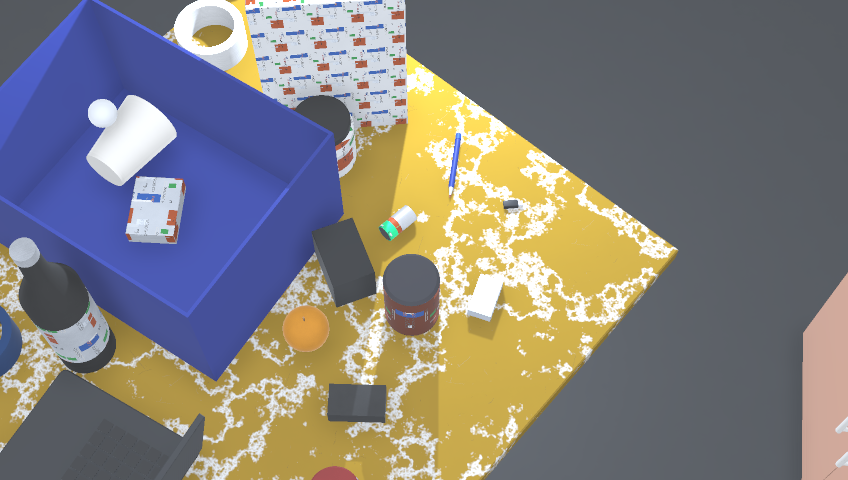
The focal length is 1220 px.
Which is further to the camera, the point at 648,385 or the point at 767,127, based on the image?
the point at 767,127

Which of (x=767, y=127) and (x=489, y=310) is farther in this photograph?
(x=767, y=127)

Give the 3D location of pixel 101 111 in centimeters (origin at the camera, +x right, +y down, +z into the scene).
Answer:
(-44.4, -17.7, 168.4)

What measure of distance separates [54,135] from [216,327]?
421mm

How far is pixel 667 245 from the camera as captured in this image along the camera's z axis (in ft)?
5.636

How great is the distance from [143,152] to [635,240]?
702 millimetres

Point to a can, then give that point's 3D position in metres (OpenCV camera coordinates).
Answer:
(411,294), at (-0.016, 0.070, 1.564)

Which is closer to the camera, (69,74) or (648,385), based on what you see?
(69,74)

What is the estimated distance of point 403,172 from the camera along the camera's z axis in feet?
5.807

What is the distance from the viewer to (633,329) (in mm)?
2548

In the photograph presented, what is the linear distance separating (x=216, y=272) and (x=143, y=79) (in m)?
0.305

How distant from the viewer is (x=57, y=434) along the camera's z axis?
5.196 ft

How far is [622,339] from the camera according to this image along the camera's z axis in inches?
99.92

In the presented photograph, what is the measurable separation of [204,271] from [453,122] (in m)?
0.425

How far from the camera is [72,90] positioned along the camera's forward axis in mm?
1714

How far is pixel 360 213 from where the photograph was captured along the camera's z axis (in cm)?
174.0

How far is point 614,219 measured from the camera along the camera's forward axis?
1736 mm

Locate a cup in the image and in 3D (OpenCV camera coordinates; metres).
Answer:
(130,140), at (-0.408, -0.138, 1.701)

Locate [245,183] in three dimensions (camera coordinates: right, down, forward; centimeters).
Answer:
(-25.7, -8.1, 175.9)
